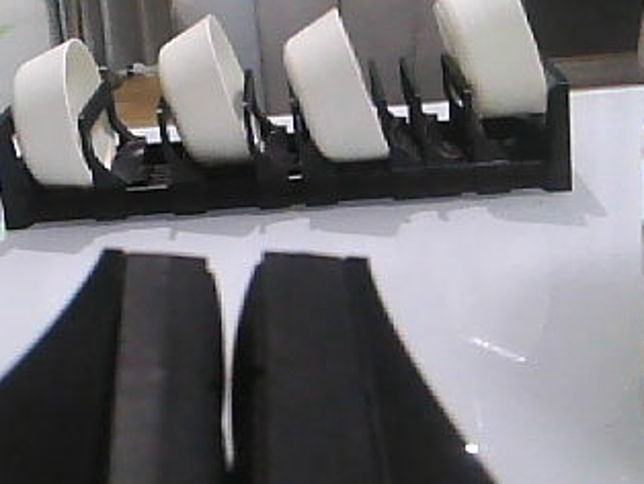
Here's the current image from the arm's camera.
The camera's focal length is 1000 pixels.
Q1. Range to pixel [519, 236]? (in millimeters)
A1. ~653 millimeters

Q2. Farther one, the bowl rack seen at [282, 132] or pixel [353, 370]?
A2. The bowl rack seen at [282, 132]

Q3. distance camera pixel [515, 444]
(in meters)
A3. ~0.460 meters

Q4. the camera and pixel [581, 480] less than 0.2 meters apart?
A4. Nope

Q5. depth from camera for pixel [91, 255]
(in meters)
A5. ~0.669 meters

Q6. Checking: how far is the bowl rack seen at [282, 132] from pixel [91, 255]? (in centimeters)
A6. ~19.9 centimeters

